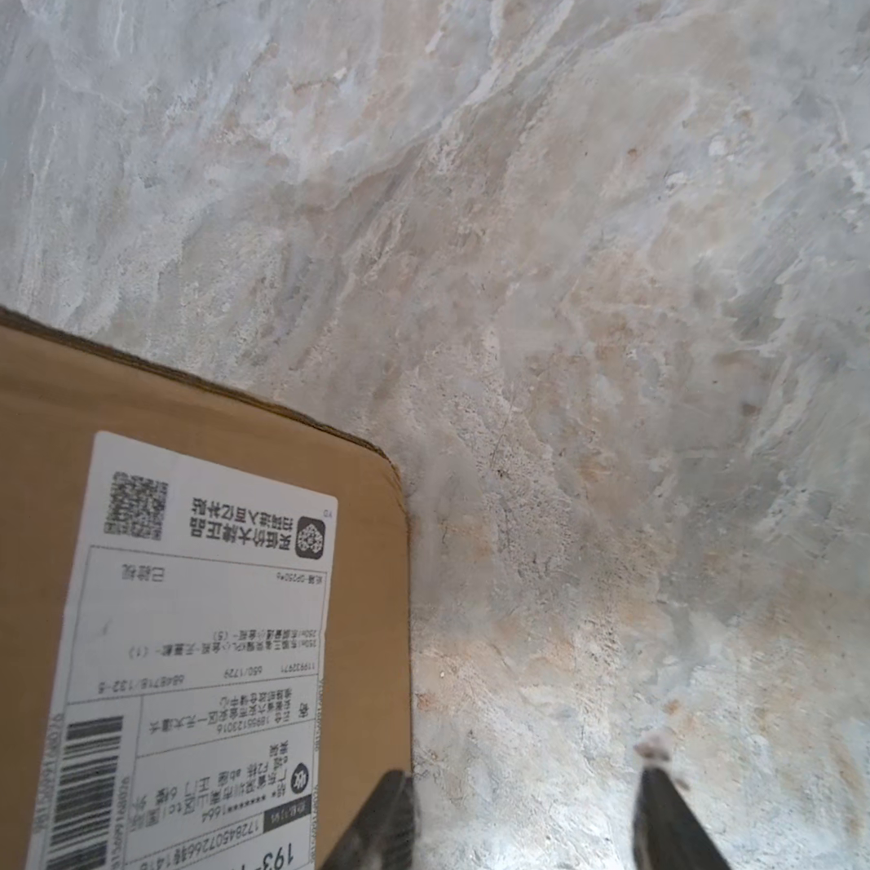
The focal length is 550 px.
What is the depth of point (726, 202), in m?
0.191
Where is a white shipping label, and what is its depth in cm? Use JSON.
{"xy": [179, 761], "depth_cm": 12.9}
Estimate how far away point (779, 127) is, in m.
0.187
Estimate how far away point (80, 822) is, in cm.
11.0
